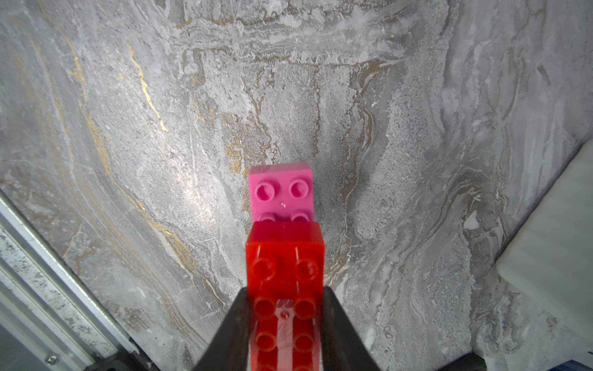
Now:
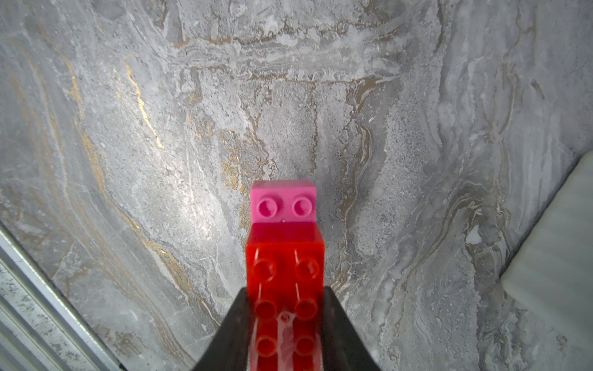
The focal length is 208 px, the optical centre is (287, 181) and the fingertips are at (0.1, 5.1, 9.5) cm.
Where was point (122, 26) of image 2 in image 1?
[124, 5]
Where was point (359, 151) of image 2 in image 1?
[361, 136]
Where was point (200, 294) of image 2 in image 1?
[204, 274]
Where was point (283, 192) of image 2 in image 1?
[280, 176]
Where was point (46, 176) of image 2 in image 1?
[53, 157]
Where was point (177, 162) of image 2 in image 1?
[180, 145]
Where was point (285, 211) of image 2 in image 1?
[282, 194]
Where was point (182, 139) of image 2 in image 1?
[185, 122]
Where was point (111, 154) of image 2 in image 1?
[116, 136]
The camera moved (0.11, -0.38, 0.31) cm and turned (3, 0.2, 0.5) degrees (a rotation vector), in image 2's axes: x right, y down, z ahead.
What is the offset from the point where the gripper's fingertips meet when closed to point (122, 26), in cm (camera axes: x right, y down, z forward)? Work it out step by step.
Match in image 1: (124, 5)
Lens distortion: small
With the camera's turn undone = (124, 5) rotated by (-3, -0.2, -0.5) degrees = (128, 24)
Shift in x = 128 − 122 = 6 px, too small to triangulate
Estimated depth ≈ 15.2 cm
Right of the camera ≈ -12.1 cm
Down from the camera ≈ -10.6 cm
Offset = (right, down, depth) − fingertips = (-12.1, -10.6, 15.2) − (0.1, 5.1, 9.5) = (-12.2, -15.7, 5.7) cm
If I closed now, would that point be between the fingertips? no
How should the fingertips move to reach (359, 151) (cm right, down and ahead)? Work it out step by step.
Match in image 1: (361, 136)
Lens distortion: small
With the camera's turn undone = (361, 136) rotated by (-3, -0.2, -0.5) degrees = (359, 147)
Shift in y = 147 − 151 = -4 px, too small to triangulate
Estimated depth ≈ 19.6 cm
Right of the camera ≈ 6.8 cm
Down from the camera ≈ -2.6 cm
Offset = (right, down, depth) − fingertips = (6.8, -2.6, 19.6) − (0.1, 5.1, 9.5) = (6.7, -7.7, 10.1) cm
If I closed now, would that point be between the fingertips? no
